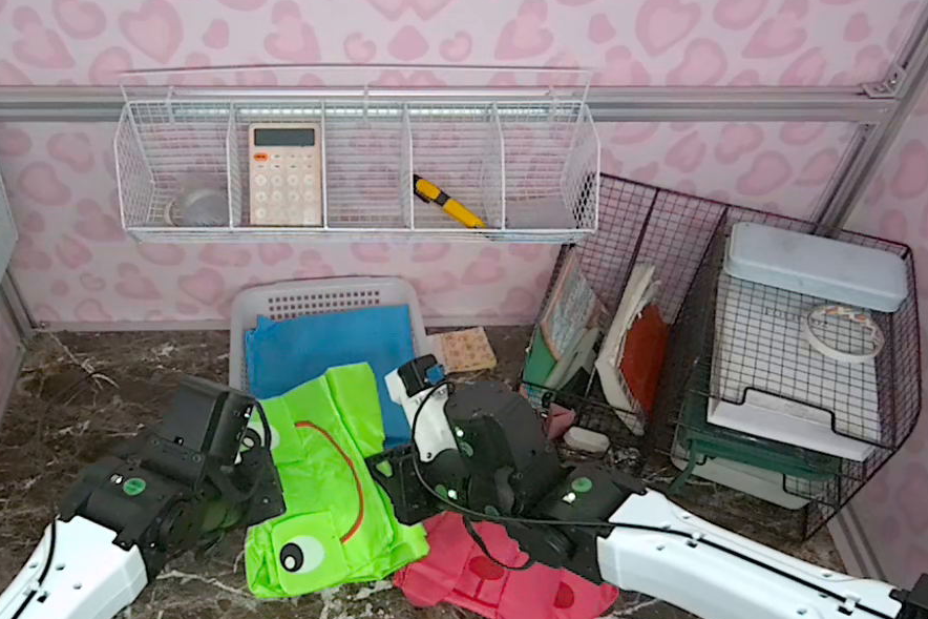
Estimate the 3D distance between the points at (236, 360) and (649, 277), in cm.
59.1
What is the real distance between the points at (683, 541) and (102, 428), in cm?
82.5
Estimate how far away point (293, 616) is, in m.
0.932
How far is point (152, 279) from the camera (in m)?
1.213
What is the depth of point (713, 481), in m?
1.031
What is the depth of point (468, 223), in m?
0.976
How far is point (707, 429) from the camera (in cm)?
91.8
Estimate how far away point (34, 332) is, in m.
1.247
